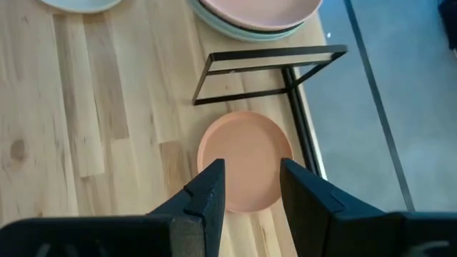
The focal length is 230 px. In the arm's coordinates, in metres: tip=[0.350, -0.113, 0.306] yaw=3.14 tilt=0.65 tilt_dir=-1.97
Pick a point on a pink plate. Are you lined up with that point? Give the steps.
Pink plate: pixel (267, 15)
Going straight down, the gripper lands at: (189, 179)
Error right in the image ≈ 0.072 m
Error up in the image ≈ 0.203 m
Image right, in the arm's axes = (cos(yaw), sin(yaw)) = (cos(3.14), sin(3.14)) = (-1.000, 0.002)
Image up, in the arm's axes = (-sin(yaw), cos(yaw)) = (-0.002, -1.000)
Move = error right × image right + error up × image up = 0.072 × (-1.000, 0.002) + 0.203 × (-0.002, -1.000) = (-0.072, -0.203) m
New position = tip + move = (0.350, -0.113) + (-0.072, -0.203) = (0.278, -0.316) m
Length of the move = √((-0.072)² + (-0.203)²) = 0.215 m
Lined up (within 0.02 m)? 0.215 ≥ 0.02, so no
